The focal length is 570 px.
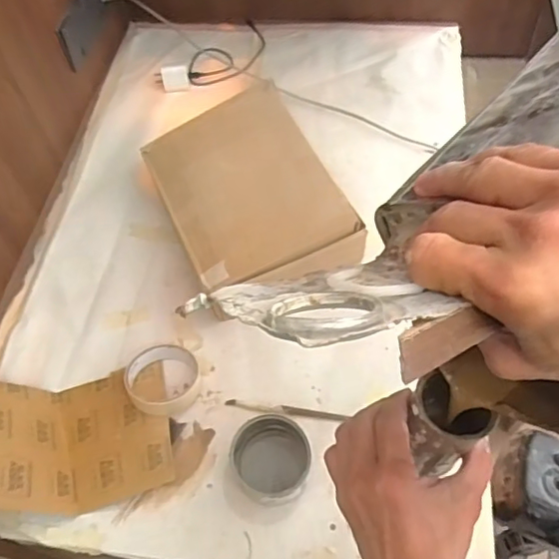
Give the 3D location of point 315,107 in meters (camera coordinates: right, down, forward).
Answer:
(0.058, -0.275, 0.911)

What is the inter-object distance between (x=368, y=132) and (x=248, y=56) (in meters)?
0.273

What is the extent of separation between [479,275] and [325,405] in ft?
1.536

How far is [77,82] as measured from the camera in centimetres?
91.6

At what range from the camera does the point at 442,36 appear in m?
0.996

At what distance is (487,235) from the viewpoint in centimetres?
22.3

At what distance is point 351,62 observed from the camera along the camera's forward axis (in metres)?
0.969

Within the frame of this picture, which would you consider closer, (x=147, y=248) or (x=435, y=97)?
(x=147, y=248)

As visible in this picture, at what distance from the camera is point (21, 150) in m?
0.779

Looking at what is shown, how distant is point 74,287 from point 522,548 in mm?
674

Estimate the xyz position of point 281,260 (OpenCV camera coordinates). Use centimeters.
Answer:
(0.3, -2.3, 67.6)

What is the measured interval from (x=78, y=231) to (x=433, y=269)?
0.677 metres

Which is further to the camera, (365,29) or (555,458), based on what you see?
(365,29)

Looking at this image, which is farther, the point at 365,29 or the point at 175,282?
the point at 365,29

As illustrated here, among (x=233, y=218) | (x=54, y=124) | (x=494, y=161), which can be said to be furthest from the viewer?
(x=54, y=124)

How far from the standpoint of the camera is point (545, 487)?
60.9 centimetres

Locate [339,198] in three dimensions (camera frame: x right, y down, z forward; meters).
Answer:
(0.074, -0.100, 0.699)

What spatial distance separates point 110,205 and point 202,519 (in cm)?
45.4

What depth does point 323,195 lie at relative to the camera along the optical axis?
702 millimetres

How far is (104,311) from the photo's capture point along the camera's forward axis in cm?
74.1

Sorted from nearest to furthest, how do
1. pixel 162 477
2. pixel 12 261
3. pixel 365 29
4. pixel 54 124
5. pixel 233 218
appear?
pixel 162 477 < pixel 233 218 < pixel 12 261 < pixel 54 124 < pixel 365 29

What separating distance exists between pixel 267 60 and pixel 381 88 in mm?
207

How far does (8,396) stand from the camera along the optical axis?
2.032 feet
